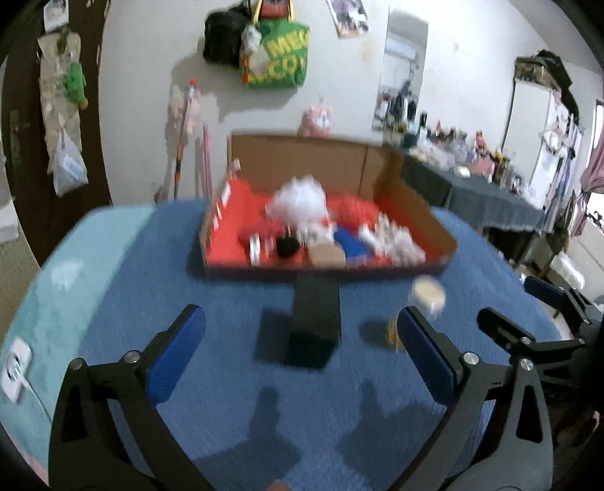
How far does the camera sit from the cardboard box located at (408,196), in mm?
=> 429 mm
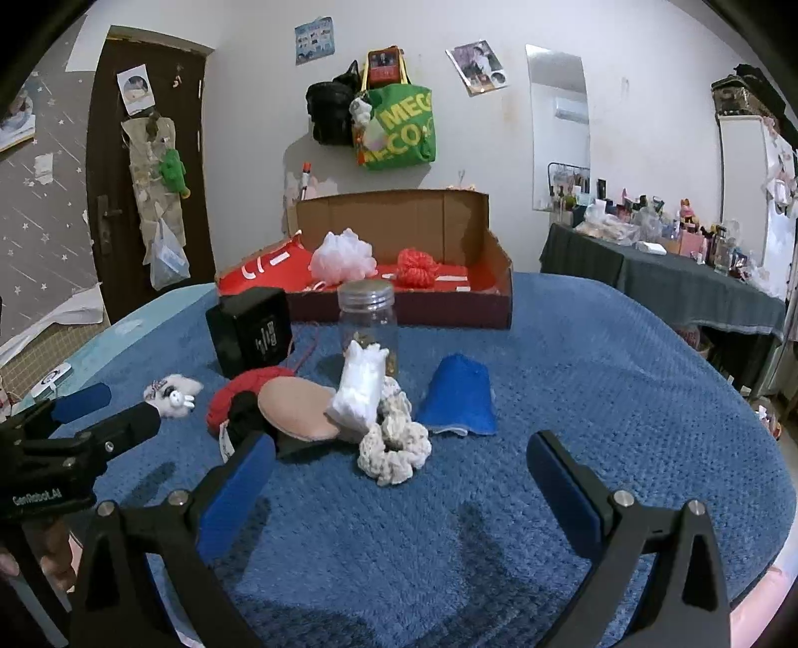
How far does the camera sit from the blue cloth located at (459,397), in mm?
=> 200 mm
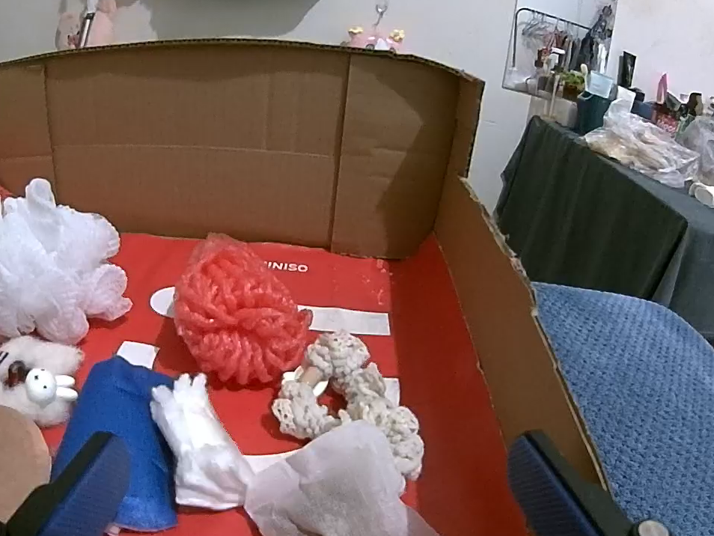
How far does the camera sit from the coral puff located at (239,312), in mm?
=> 189 mm
